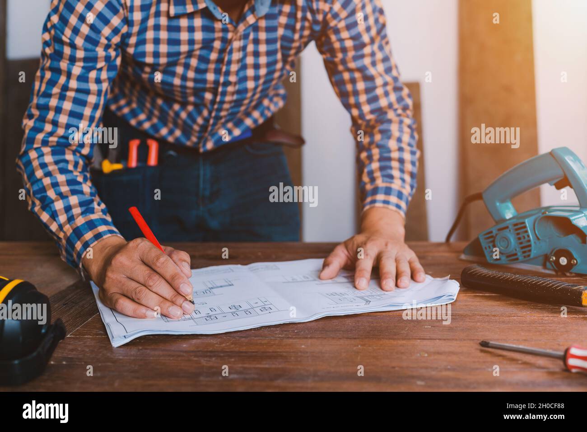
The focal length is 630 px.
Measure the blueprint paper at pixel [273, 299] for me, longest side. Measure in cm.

around 42.7 centimeters

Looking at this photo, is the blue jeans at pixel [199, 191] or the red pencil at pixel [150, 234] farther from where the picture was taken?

the blue jeans

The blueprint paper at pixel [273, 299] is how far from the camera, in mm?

around 739 millimeters

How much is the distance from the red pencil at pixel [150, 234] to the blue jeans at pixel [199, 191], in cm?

around 34.8 centimeters

